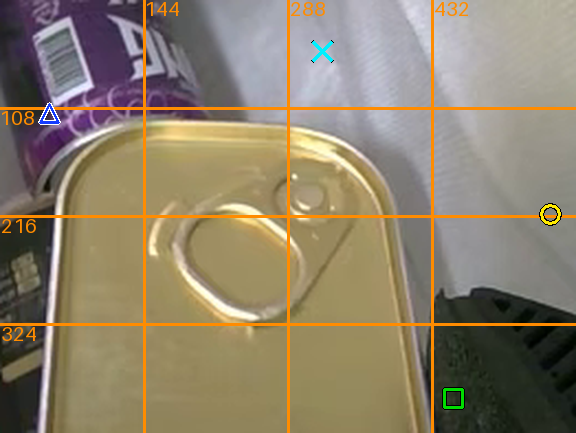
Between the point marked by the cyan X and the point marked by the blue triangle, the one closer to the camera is the point marked by the blue triangle.
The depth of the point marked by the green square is 0.110 metres.
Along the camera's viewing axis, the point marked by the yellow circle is 0.254 metres out.
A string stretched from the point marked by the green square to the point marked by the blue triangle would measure 0.160 metres.
